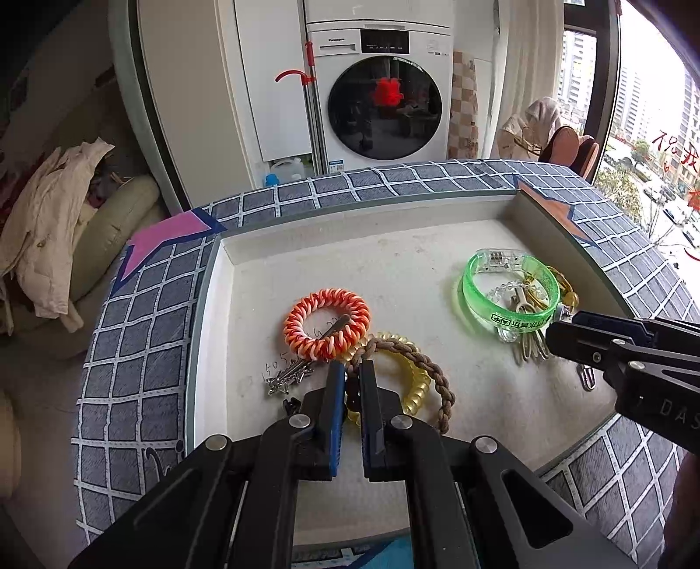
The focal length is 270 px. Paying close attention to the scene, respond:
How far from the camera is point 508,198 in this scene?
22.4 cm

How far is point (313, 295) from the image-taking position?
17.4 centimetres

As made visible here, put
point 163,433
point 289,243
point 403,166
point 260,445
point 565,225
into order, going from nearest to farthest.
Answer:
1. point 260,445
2. point 163,433
3. point 289,243
4. point 565,225
5. point 403,166

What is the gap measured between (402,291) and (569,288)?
141 mm

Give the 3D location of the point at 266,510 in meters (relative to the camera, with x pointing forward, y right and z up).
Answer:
(0.045, -0.019, -0.047)

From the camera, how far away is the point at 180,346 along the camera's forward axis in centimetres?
17.1

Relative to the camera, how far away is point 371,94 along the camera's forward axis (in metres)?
0.853

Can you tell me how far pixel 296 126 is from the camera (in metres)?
0.950

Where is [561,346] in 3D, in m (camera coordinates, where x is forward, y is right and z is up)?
(0.112, 0.112, -0.025)

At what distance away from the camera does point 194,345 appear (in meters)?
0.132

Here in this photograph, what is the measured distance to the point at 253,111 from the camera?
855mm

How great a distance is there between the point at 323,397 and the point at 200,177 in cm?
94.8

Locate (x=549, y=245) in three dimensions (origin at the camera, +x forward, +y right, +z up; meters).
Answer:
(0.199, 0.181, 0.050)

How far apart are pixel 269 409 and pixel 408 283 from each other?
12.5 cm

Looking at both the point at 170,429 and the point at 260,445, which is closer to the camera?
the point at 260,445

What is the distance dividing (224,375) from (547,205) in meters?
0.385

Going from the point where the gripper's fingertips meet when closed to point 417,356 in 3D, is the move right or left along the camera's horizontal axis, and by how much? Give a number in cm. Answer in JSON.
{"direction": "right", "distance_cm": 3.5}

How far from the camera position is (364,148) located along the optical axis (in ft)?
3.414

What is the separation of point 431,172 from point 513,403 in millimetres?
283

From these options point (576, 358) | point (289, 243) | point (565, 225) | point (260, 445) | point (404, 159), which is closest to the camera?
point (260, 445)

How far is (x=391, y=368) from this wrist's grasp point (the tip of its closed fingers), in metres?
0.029

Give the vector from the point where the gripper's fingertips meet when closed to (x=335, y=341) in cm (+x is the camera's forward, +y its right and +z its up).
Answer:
(0.9, -0.9, 1.3)

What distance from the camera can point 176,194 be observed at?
30.47 inches

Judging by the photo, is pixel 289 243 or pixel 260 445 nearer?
pixel 260 445

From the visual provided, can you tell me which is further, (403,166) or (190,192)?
(190,192)

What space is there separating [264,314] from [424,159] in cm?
122.5

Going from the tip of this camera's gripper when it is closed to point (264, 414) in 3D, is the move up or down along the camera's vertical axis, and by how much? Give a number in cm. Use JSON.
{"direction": "down", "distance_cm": 3.0}
